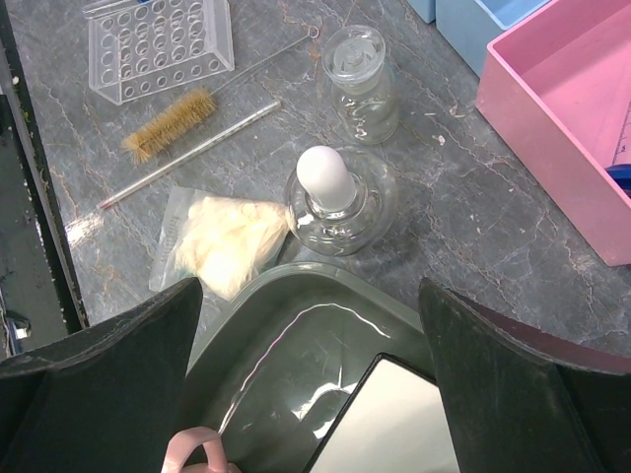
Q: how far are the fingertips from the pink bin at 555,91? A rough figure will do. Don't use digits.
twenty-five centimetres
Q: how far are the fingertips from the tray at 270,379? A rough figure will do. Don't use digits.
eighteen centimetres
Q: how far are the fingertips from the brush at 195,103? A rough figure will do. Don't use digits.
twenty-six centimetres
